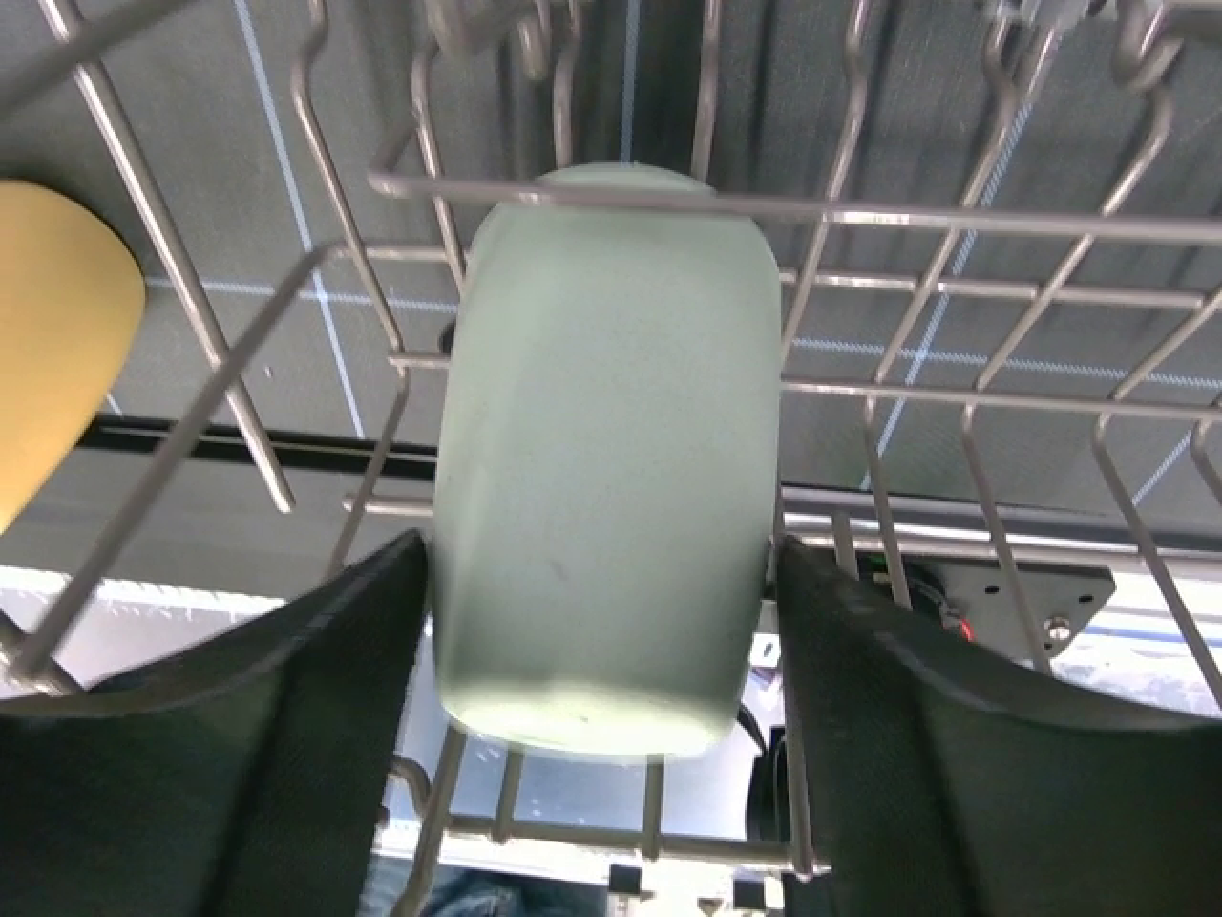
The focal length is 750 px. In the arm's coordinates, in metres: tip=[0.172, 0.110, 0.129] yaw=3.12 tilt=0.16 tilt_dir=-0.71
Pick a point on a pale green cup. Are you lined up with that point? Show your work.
Pale green cup: at (602, 459)
Going straight down, the gripper lands at: (599, 548)
Gap right in the picture: about 0.000 m
Gap up in the picture: about 0.029 m
Picture right, in the arm's axes = (cos(yaw), sin(yaw)) = (cos(3.12), sin(3.12)) = (-1.000, 0.022)
Picture up, in the arm's axes = (-sin(yaw), cos(yaw)) = (-0.022, -1.000)
Move = gap right * picture right + gap up * picture up = 0.000 * (-1.000, 0.022) + 0.029 * (-0.022, -1.000) = (-0.001, -0.029) m
Goal = tip + move = (0.172, 0.110) + (-0.001, -0.029) = (0.171, 0.081) m
Length of the move = sqrt((-0.001)^2 + (-0.029)^2) = 0.029 m
Lined up (within 0.02 m)? 0.029 >= 0.02, so no
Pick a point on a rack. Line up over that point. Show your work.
Rack: at (571, 186)
Going straight down, the gripper lands at: (599, 548)
Gap right in the picture: about -0.011 m
Gap up in the picture: about 0.056 m
Picture right, in the arm's axes = (cos(yaw), sin(yaw)) = (cos(3.12), sin(3.12)) = (-1.000, 0.022)
Picture up, in the arm's axes = (-sin(yaw), cos(yaw)) = (-0.022, -1.000)
Move = gap right * picture right + gap up * picture up = -0.011 * (-1.000, 0.022) + 0.056 * (-0.022, -1.000) = (0.010, -0.056) m
Goal = tip + move = (0.172, 0.110) + (0.010, -0.056) = (0.182, 0.054) m
Length of the move = sqrt(0.010^2 + (-0.056)^2) = 0.057 m
Lined up to begin with (within 0.02 m)? 0.057 >= 0.02, so no
